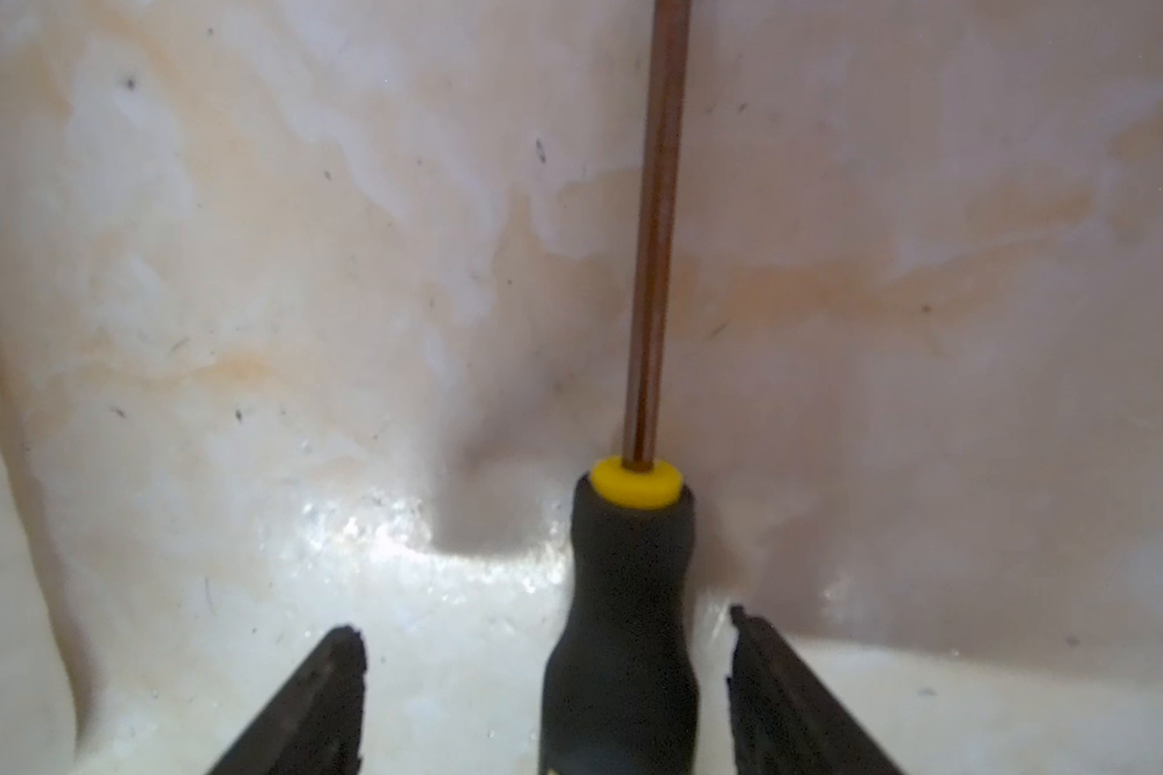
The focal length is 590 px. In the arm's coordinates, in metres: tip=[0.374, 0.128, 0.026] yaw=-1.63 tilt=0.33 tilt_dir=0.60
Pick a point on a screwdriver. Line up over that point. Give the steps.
Screwdriver: at (615, 689)
Going straight down, the gripper lands at: (563, 687)
Error right in the image ~ 0.009 m
Error up in the image ~ 0.007 m
Image right, in the arm's axes = (cos(yaw), sin(yaw)) = (cos(-1.63), sin(-1.63)) = (-0.059, -0.998)
Image up, in the arm's axes = (-sin(yaw), cos(yaw)) = (0.998, -0.059)
Move = error right * image right + error up * image up = 0.009 * (-0.059, -0.998) + 0.007 * (0.998, -0.059) = (0.006, -0.009) m
New position = tip + move = (0.374, 0.128) + (0.006, -0.009) = (0.380, 0.119) m
Length of the move = sqrt(0.006**2 + (-0.009)**2) = 0.011 m
Lined up before moving (within 0.02 m)? 0.011 < 0.02, so yes
